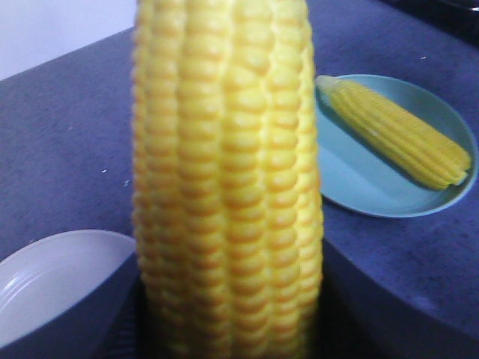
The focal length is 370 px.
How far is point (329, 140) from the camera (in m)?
0.422
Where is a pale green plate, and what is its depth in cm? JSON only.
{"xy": [361, 181], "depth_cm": 38.5}
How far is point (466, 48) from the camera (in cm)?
52.1
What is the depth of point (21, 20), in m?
0.500
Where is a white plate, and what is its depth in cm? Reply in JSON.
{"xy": [54, 272], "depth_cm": 34.0}
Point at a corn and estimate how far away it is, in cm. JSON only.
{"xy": [228, 215], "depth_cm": 7.6}
